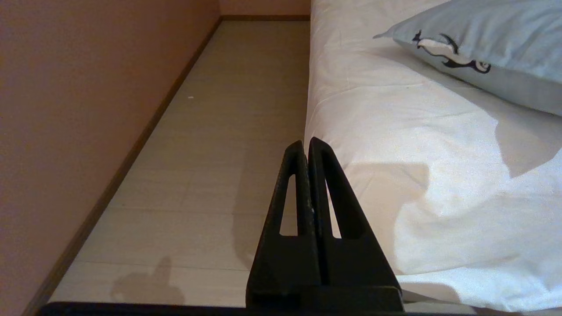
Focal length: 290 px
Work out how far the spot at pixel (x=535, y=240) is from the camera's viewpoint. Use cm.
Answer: Roughly 41.7 cm from the viewpoint.
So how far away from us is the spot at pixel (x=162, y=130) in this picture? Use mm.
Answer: Depth: 1349 mm.
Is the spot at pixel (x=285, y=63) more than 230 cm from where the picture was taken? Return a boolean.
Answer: False
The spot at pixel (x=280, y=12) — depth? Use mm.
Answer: That's 2356 mm.
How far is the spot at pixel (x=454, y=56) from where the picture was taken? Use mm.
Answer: The camera is 415 mm from the spot at pixel (x=454, y=56).
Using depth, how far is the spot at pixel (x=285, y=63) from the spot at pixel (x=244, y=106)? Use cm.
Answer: About 47.3 cm apart.
